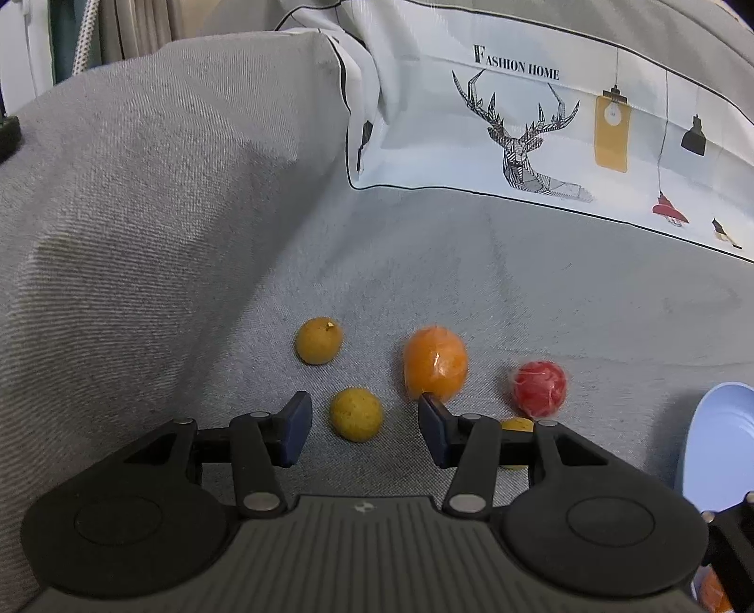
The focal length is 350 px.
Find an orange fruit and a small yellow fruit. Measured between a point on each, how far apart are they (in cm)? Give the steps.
Orange fruit: at (436, 360), depth ≈ 17.6 cm
Small yellow fruit: at (354, 409), depth ≈ 16.7 cm
Difference across the image ≈ 4.7 cm
Depth difference = 17.6 - 16.7 = 0.9 cm
Distance = √(difference across the image² + depth difference²) = √(4.7² + 0.9²) = 4.8 cm
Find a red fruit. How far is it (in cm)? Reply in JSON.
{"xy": [540, 384], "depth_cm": 17.0}
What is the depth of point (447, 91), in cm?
37.8
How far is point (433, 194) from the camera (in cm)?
35.3
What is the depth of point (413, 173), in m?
0.389
